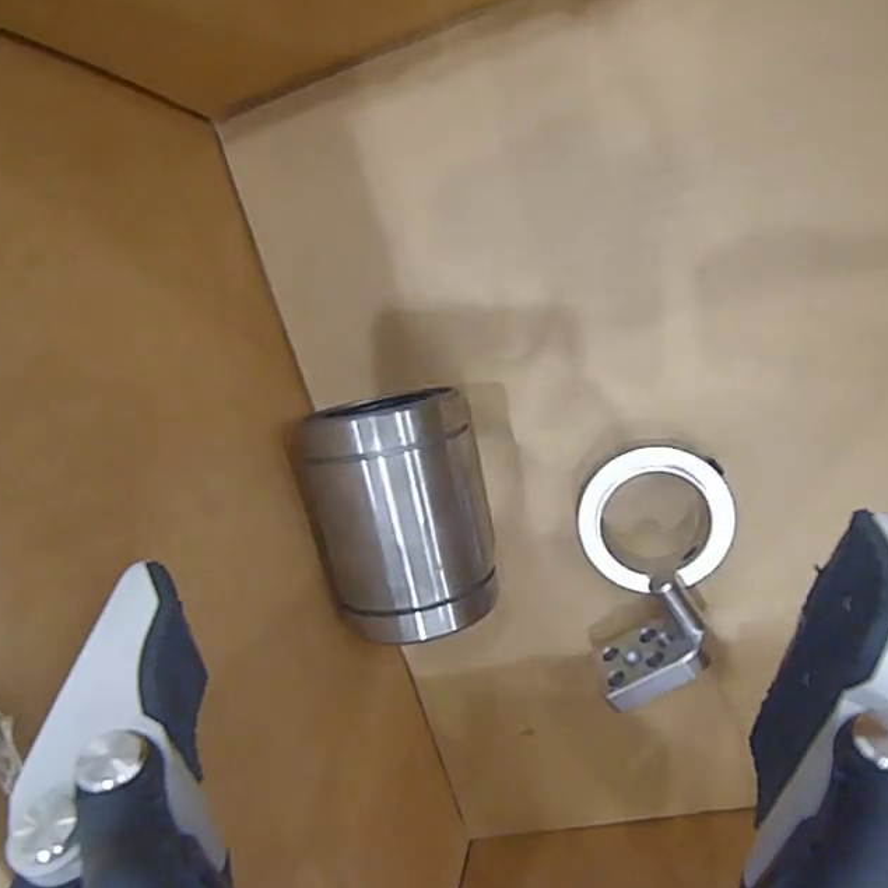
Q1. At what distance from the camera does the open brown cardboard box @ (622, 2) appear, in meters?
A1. 0.182 m.

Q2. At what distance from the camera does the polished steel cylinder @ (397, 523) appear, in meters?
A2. 0.188 m.

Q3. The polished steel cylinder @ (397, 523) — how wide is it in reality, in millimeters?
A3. Around 53 mm across.

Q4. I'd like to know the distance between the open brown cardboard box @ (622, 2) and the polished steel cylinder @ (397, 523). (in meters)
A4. 0.161 m or so.

